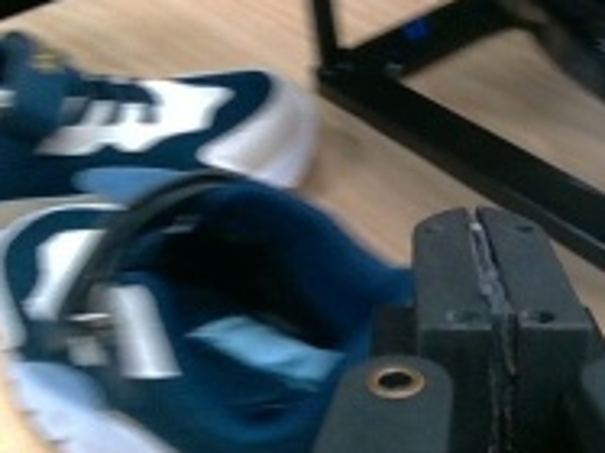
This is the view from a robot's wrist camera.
Operator: Please report the distance between the lens and the spot at (283, 82). Answer in millimeters.
Robot: 334 millimetres
Operator: Please report the distance between the lens and the spot at (538, 386). Answer in millimeters.
Robot: 74 millimetres
Operator: Please report the distance between the lens and the spot at (79, 8). Answer in millimeters.
Robot: 549 millimetres
Operator: Please report the distance between the lens and the spot at (315, 354). Answer in millimeters.
Robot: 207 millimetres
Operator: Please report the distance between the lens and the spot at (321, 153). Answer in millimeters.
Robot: 365 millimetres
Operator: Please report the distance between the lens and the spot at (519, 121). Answer in millimeters.
Robot: 357 millimetres
